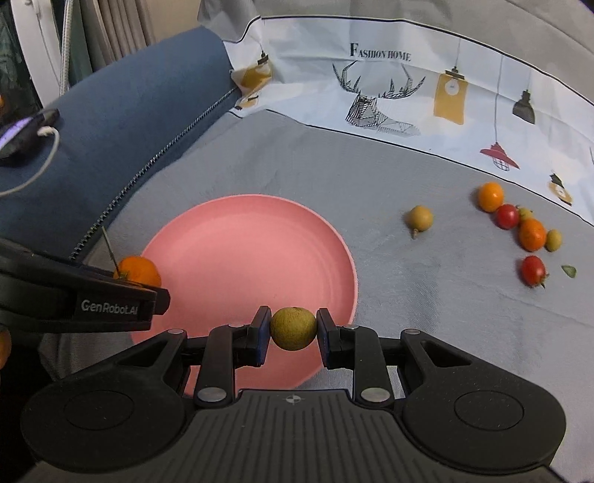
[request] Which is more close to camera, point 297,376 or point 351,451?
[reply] Point 351,451.
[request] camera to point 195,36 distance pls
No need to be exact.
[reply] Around 38 centimeters.
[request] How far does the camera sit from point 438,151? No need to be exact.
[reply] Around 37 centimeters.
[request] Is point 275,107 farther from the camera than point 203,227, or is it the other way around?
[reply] Point 275,107.
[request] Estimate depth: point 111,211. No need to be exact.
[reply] Around 28 centimeters.
